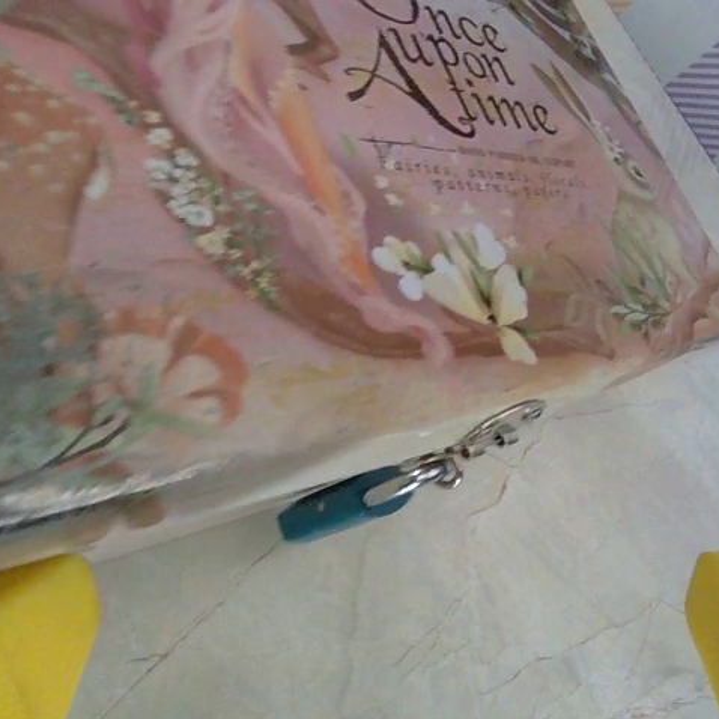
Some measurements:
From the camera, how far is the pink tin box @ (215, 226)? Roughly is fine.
Approx. 0.09 meters.

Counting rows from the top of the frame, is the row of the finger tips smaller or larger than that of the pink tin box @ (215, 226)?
Larger.

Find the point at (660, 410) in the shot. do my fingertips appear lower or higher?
Lower.

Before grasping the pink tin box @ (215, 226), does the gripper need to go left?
Yes.

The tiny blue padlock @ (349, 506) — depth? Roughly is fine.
Approx. 0.13 meters.

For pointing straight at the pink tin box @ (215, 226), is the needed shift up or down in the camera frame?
Up.

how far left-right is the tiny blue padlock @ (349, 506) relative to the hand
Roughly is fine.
0.01 meters to the left.

